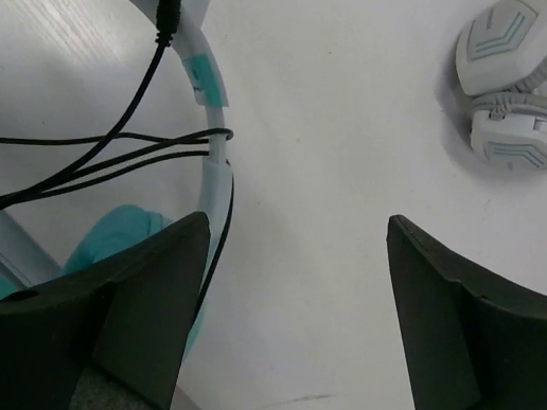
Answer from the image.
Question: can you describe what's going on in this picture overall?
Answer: a dark two-fingered gripper is hovering over a white surface. on the left there's a curved pale band with teal parts and several black cables running across it. in the upper right there are white and grey objects with chevron-like markings, partly cut off by the edge.

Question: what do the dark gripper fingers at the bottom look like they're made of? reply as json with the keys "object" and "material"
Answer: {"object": "gripper fingers", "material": "plastic"}

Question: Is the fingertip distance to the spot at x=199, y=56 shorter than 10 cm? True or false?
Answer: true

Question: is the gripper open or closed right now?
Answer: the gripper is open, with a wide gap between its two fingers.

